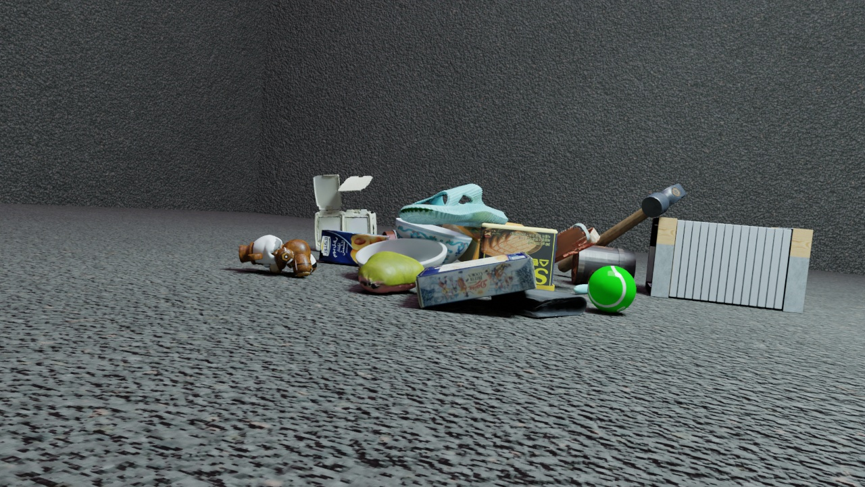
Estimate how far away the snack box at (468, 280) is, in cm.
81.9
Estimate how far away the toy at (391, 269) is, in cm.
88.4
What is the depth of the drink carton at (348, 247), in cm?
119.7
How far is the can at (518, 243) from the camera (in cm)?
106.7
